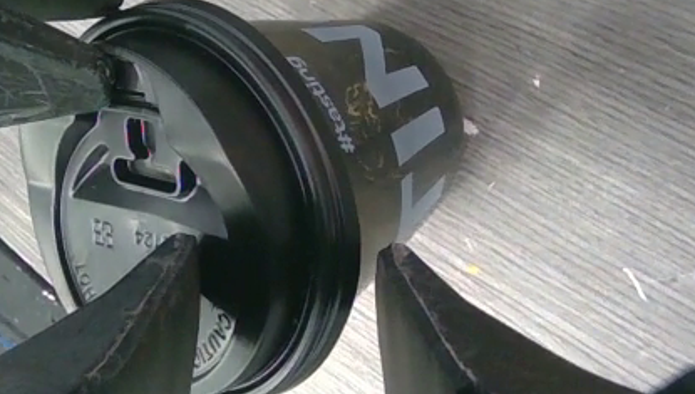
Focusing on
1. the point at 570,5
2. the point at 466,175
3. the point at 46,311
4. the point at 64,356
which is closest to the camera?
the point at 64,356

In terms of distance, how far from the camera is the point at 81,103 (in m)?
0.139

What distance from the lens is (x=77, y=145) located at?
157 mm

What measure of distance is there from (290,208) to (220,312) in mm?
27

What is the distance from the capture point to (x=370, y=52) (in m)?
0.179

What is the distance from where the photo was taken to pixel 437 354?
0.088 metres

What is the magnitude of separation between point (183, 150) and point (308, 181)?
0.025 m

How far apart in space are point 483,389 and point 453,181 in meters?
0.154

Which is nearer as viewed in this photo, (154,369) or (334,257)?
(154,369)

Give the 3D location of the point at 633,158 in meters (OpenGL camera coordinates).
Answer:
(0.075, 0.010, -0.195)

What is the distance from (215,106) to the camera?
0.443 ft

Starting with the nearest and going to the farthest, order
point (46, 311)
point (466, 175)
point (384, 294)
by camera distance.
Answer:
point (384, 294) → point (466, 175) → point (46, 311)

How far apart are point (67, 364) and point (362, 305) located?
0.185 m

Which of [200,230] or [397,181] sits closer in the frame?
[200,230]

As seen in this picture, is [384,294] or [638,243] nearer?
[384,294]

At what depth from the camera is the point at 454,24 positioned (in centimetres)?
21.0

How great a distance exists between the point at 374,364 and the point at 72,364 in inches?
7.67

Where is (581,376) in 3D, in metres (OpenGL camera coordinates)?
(0.026, -0.020, -0.082)

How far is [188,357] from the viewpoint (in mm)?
123

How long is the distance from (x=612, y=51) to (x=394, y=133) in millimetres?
64

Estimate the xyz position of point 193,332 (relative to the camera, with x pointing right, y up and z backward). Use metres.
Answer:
(-0.028, -0.024, -0.130)

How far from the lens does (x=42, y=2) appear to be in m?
0.151

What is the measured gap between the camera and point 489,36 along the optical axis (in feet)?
0.673
